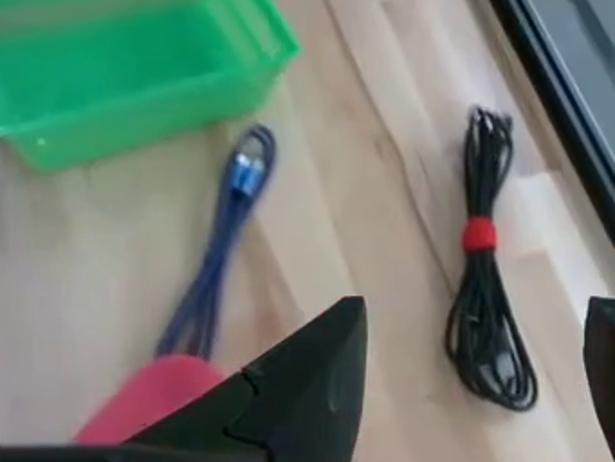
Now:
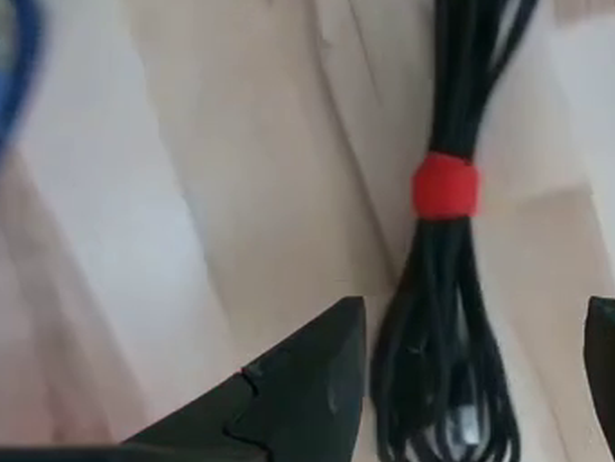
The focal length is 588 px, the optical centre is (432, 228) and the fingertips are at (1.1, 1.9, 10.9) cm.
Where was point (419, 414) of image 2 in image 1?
[477, 359]
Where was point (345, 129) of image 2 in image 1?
[421, 217]
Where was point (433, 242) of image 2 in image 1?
[479, 259]
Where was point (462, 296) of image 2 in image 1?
[495, 291]
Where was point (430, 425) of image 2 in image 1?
[484, 365]
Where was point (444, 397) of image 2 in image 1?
[492, 349]
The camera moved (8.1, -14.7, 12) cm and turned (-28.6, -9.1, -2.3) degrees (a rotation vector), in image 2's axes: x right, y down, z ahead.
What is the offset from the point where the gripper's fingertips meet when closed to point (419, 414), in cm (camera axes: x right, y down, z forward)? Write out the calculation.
In image 1: (477, 359)
Lens distortion: small
Without the rotation = (477, 359) rotated by (28.6, 9.1, 2.3) degrees = (577, 62)
Disparity in y = 62 − 414 = -352 px
Pixels from centre = 62 − 228 = -166 px
Depth = (focal length × move down − pixels from centre × move ahead) / disparity = (588 × (-14.7) − (-166) × 12) / (-352) = (-8643.6 − (-1992)) / (-352) = -6651.6 / (-352) = 18.9 cm
Right of the camera = (x − centre x) × depth / focal length = (419 − 432) × 18.9 / 588 = -0.4 cm
Down from the camera = (y − centre y) × depth / focal length = (414 − 228) × 18.9 / 588 = 6.0 cm
From the fingertips = (right, down, depth) − fingertips = (-0.4, 6.0, 18.9) − (1.1, 1.9, 10.9) = (-1.5, 4.1, 8.0) cm
Between the fingers? no
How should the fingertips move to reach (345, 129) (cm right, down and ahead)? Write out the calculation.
In image 1: (421, 217)
Lens distortion: small
Without the rotation = (421, 217) rotated by (28.6, 9.1, 2.3) degrees = (530, -108)
Disparity in y = -108 − 129 = -237 px
Pixels from centre = -108 − 228 = -336 px
Depth = (focal length × move down − pixels from centre × move ahead) / disparity = (588 × (-14.7) − (-336) × 12) / (-237) = (-8643.6 − (-4032)) / (-237) = -4611.6 / (-237) = 19.5 cm
Right of the camera = (x − centre x) × depth / focal length = (345 − 432) × 19.5 / 588 = -2.9 cm
Down from the camera = (y − centre y) × depth / focal length = (129 − 228) × 19.5 / 588 = -3.3 cm
From the fingertips = (right, down, depth) − fingertips = (-2.9, -3.3, 19.5) − (1.1, 1.9, 10.9) = (-4.0, -5.2, 8.6) cm
Between the fingers? no
